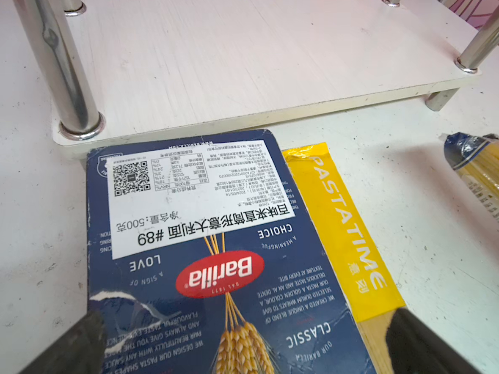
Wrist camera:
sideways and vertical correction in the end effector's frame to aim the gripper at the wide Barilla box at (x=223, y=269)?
1.2 centimetres to the left; 3.4 centimetres down

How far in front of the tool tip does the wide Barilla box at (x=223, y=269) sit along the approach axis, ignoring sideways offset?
5.8 centimetres

